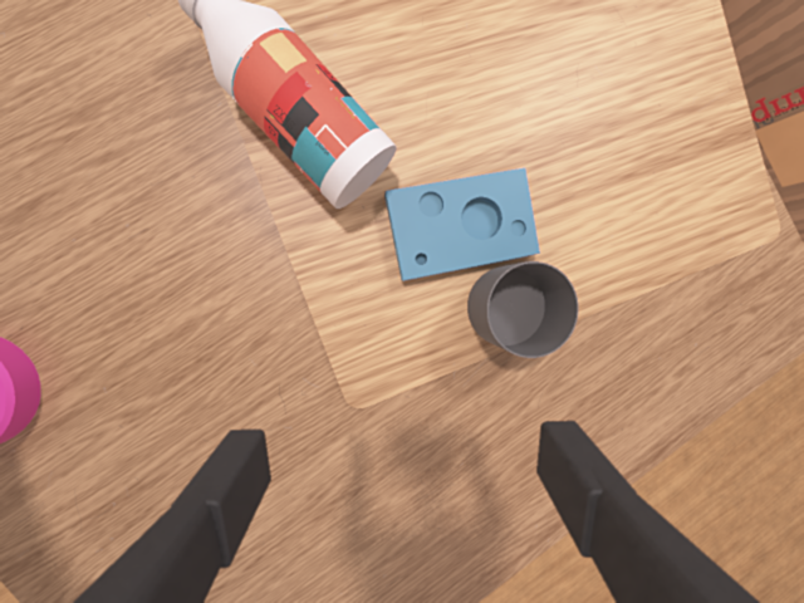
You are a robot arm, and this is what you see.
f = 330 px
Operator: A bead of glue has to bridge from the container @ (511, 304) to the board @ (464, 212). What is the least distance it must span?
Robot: About 0.5 cm.
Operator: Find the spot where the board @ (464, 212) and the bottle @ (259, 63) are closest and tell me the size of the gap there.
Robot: About 1.3 cm.
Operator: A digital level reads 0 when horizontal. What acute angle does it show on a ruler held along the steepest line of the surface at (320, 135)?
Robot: About 18°.
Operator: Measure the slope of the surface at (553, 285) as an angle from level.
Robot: About 89°.
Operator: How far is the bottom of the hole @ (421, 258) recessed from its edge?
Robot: About 0.8 cm.
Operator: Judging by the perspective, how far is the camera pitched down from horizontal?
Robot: About 83°.
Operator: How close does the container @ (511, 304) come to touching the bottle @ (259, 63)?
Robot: About 12.1 cm.
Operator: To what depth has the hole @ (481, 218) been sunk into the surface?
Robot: About 1.0 cm.
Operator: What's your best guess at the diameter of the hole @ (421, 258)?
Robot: About 1.0 cm.
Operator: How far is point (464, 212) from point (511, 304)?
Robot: About 9.1 cm.
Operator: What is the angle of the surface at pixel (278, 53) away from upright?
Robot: About 80°.
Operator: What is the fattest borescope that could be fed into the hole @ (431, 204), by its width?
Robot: About 2.1 cm.
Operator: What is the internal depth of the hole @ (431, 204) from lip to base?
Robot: About 0.4 cm.
